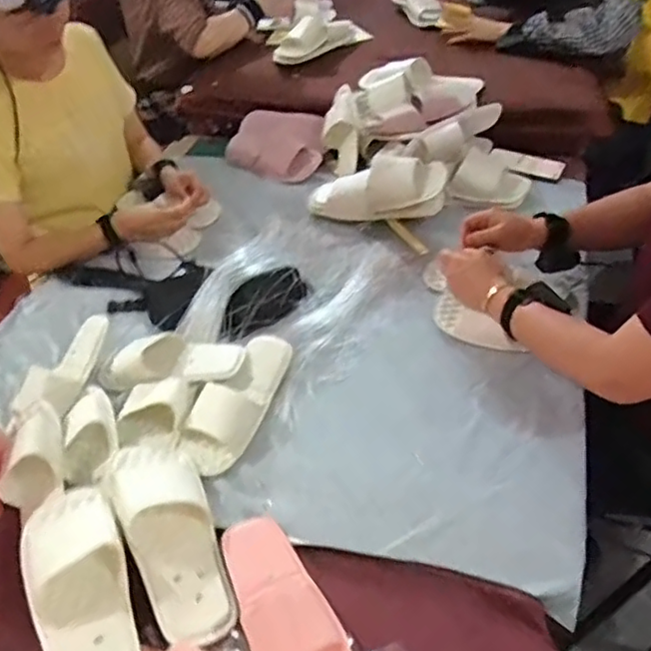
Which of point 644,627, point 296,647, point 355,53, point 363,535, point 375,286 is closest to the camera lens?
point 296,647

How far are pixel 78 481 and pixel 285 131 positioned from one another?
80.5 centimetres

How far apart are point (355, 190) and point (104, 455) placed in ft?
2.048

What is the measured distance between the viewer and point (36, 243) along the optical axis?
3.805ft

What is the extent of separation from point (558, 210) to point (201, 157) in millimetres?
753

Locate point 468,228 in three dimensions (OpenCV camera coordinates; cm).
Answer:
(22.7, -15.4, 99.5)

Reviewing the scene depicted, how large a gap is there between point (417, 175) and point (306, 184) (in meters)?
0.272

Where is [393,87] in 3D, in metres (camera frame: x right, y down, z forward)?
(0.135, -0.468, 1.236)

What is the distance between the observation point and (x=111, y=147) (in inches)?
46.47

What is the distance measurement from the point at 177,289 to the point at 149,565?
0.494 meters

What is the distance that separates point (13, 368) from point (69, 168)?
0.380 m

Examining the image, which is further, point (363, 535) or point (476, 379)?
point (476, 379)

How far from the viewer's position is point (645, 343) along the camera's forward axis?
70.4 centimetres

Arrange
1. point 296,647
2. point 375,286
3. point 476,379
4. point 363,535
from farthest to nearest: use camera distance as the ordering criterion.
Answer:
point 375,286 → point 476,379 → point 363,535 → point 296,647

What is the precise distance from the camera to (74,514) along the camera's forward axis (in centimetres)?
75.7

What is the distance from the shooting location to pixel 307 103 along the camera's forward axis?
140.0 cm

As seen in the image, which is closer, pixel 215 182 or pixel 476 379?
pixel 476 379

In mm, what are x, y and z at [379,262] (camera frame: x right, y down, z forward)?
(93, -108, 1071)

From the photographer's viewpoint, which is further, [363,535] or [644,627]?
[644,627]

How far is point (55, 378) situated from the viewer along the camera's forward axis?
914 millimetres

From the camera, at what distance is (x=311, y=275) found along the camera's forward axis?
1062 millimetres

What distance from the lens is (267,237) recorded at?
1.112 m

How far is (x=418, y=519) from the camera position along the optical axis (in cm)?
75.8
